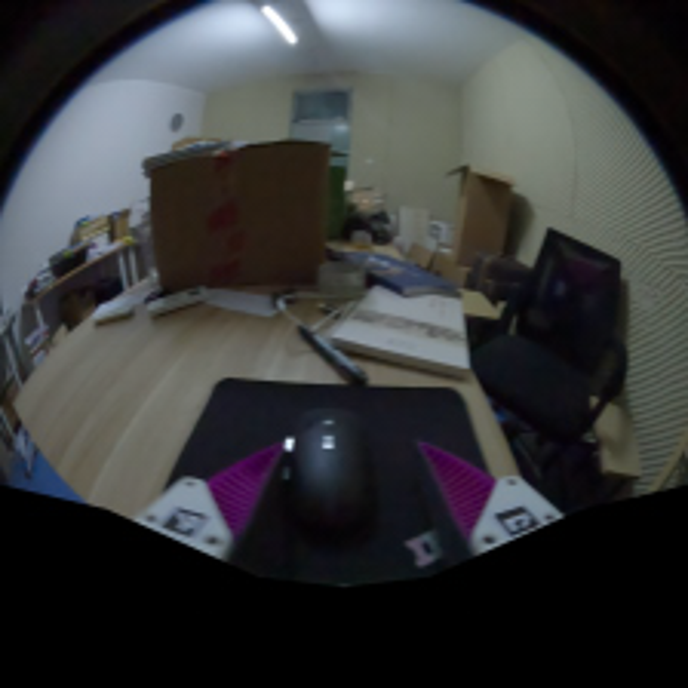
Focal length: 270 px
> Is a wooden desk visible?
yes
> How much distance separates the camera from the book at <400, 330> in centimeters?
36.1
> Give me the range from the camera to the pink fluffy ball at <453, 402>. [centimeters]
pink fluffy ball not visible
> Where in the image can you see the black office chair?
<554, 324>
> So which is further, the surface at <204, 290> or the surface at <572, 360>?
surface at <572, 360>
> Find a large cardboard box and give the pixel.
<241, 210>
